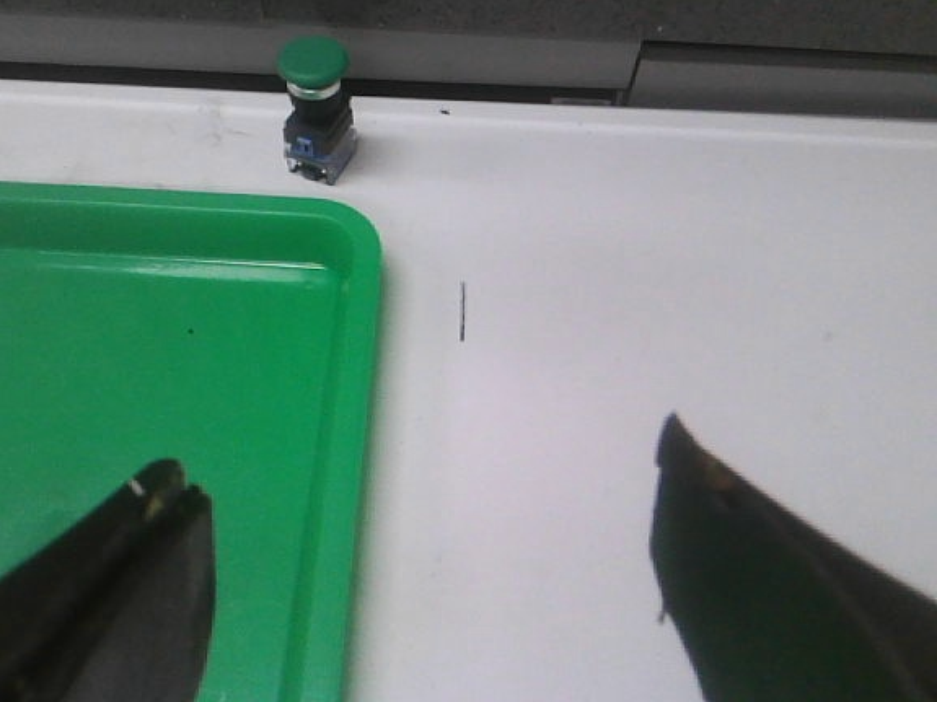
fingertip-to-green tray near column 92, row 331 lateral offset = Left by 163mm.
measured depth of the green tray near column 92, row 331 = 400mm.
